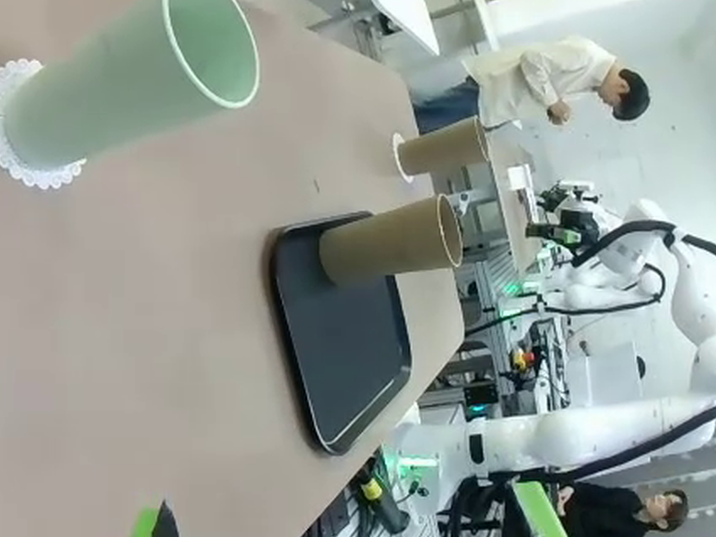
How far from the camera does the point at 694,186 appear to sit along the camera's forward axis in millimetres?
4822

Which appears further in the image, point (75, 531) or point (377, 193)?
point (377, 193)

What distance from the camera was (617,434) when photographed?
100.1 centimetres

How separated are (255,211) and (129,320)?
0.227 meters

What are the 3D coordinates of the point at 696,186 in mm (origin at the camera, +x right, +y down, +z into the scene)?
(2999, -730, 4814)

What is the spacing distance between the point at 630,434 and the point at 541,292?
7.022ft

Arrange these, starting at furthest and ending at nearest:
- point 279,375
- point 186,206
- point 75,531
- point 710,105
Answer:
point 710,105 > point 279,375 > point 186,206 > point 75,531

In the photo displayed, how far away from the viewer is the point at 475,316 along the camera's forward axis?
2.813m

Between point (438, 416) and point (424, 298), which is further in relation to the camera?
point (438, 416)

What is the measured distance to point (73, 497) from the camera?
34.7 cm

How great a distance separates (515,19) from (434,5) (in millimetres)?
595

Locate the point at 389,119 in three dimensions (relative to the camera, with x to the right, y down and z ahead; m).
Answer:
(0.059, -0.277, 1.114)

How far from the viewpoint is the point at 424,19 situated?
1.718m

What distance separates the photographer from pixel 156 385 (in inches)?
17.55

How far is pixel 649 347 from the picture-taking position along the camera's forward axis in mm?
5334

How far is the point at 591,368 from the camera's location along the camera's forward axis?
2.795 metres

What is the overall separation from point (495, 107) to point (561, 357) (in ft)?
4.820

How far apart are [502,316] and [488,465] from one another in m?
1.617

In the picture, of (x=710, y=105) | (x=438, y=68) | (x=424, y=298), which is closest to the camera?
(x=424, y=298)

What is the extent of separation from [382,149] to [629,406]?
649 millimetres

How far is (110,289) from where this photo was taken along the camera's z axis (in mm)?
421

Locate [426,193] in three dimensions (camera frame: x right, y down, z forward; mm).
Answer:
(140, -153, 1236)

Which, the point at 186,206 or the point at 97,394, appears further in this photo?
the point at 186,206
